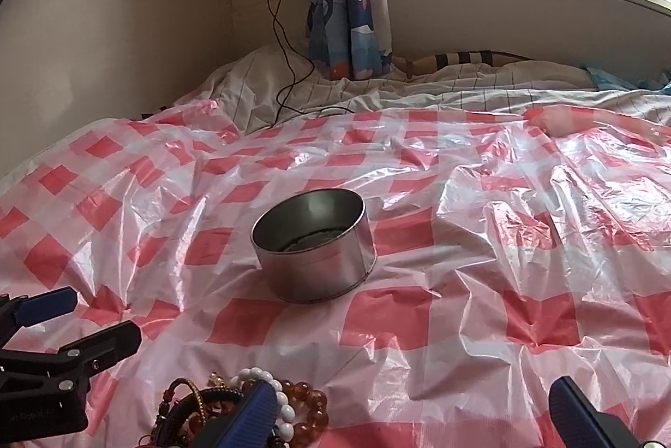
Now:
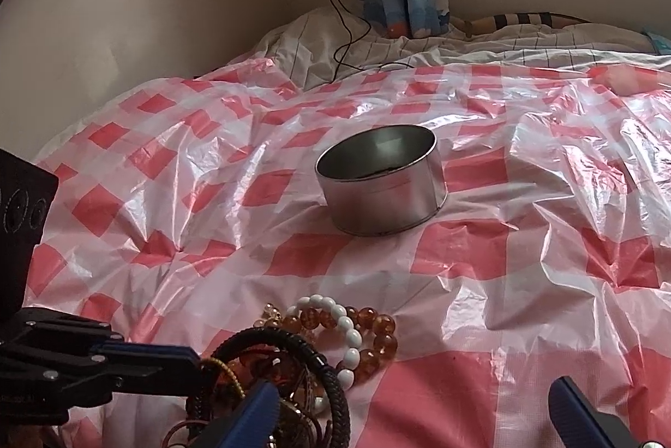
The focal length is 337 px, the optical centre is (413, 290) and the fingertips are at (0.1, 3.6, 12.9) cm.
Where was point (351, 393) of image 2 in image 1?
out of view
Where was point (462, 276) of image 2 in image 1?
[387, 346]
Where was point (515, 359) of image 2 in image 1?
[434, 428]
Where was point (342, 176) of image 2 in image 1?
[275, 246]
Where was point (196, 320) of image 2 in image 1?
[148, 388]
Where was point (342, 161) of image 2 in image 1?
[276, 227]
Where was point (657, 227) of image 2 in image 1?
[579, 282]
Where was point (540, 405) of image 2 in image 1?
out of view
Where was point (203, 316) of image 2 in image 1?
[153, 384]
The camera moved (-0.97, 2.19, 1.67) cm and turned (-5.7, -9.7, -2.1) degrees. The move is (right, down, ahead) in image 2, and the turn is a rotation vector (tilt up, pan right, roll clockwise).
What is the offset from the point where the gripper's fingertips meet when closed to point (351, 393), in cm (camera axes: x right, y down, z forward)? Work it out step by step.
In image 1: out of view, so can't triangulate
Estimated depth ~ 14.8 cm
Right of the camera ~ -2.8 cm
Down from the camera ~ 4.7 cm
Offset = (right, down, depth) - fingertips = (-2.8, 4.7, 14.8) - (0.1, 3.6, 12.9) = (-2.9, 1.1, 1.9) cm
Between the fingers? no
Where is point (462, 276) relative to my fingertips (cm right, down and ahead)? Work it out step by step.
In image 1: (387, 346)
Lens distortion: small
Without the rotation = (387, 346) rotated by (5.7, 9.7, 2.1) degrees = (443, 312)
Parallax in y = 312 - 276 = 36 px
Pixels from centre = 312 - 290 = 22 px
Depth = (focal length * move down - pixels from centre * move ahead) / parallax = (337 * 2.19 - 22 * 1.67) / 36 = (738.03 - 36.74) / 36 = 701.29 / 36 = 19.5 cm
Right of the camera = (x - centre x) * depth / focal length = (462 - 413) * 19.5 / 337 = 2.8 cm
Down from the camera = (y - centre y) * depth / focal length = (276 - 290) * 19.5 / 337 = -0.8 cm
Offset = (right, down, depth) - fingertips = (2.8, -0.8, 19.5) - (0.1, 3.6, 12.9) = (2.7, -4.4, 6.6) cm
Between the fingers? no
